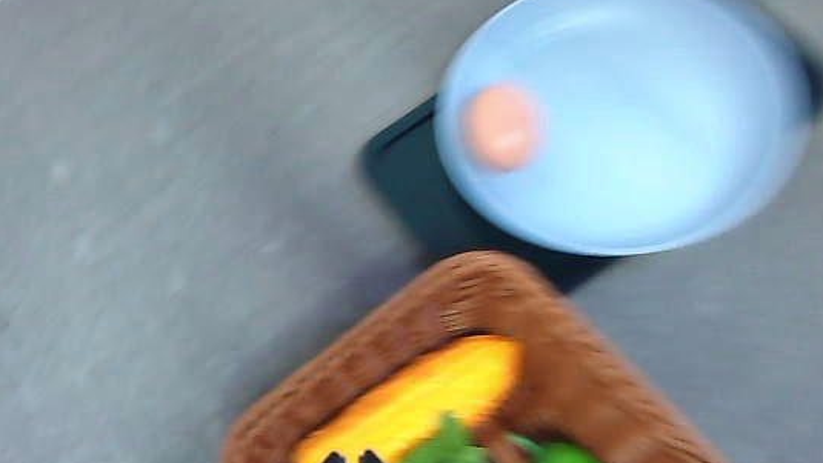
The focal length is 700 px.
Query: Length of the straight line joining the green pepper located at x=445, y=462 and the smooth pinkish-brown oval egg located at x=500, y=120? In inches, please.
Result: around 8.1 inches
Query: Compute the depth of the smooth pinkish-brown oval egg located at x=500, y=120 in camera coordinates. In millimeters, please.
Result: around 423 millimeters
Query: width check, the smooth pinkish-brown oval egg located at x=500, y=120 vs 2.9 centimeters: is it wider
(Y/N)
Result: Y
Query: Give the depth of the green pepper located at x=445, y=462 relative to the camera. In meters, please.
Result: around 0.359 meters
